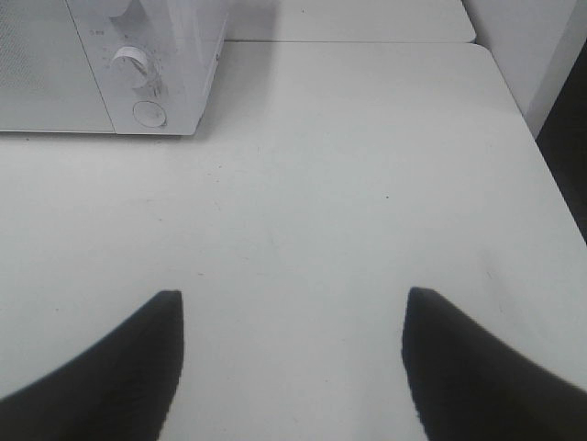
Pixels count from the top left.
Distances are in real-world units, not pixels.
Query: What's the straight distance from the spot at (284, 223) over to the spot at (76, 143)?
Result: 27.9 cm
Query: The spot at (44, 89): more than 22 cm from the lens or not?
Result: Yes
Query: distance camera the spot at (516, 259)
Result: 43.4 cm
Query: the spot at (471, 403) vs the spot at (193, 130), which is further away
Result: The spot at (193, 130)
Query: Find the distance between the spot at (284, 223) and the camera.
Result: 46.4 cm
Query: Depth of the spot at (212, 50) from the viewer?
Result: 60.6 cm
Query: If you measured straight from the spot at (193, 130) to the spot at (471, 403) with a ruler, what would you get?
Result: 48.5 cm
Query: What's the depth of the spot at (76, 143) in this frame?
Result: 54.9 cm
